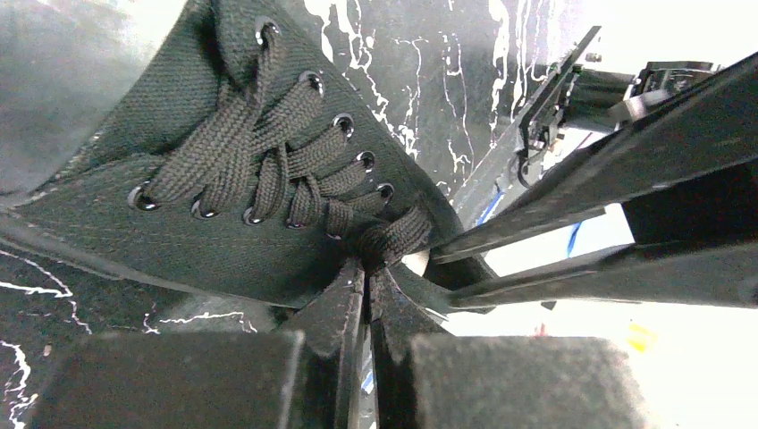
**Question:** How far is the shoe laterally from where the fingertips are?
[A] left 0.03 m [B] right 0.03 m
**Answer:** A

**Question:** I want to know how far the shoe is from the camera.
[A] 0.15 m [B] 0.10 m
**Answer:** B

